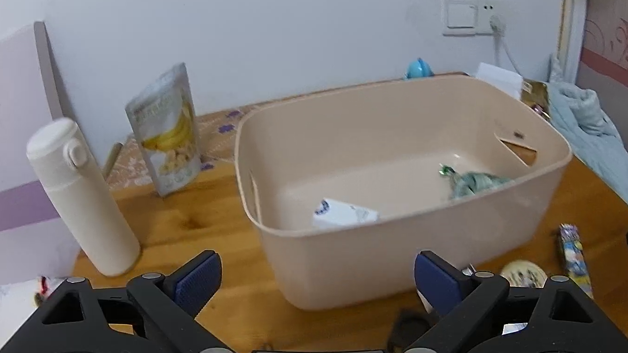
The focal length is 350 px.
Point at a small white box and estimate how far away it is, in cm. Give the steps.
Location: (333, 213)
Endpoints: (313, 213), (378, 213)
Size in pixels = 378 − 313 = 65 px
True size ≈ 6.4 cm
Depth = focal length × true size / size in pixels = 350 × 6.4 / 65 = 34.5 cm
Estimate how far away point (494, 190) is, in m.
0.228
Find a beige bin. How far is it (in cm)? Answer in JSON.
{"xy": [372, 146], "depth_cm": 42.9}
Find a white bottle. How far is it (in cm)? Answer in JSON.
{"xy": [62, 160], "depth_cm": 25.5}
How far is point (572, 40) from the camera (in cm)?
69.2
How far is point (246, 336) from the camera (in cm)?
28.0
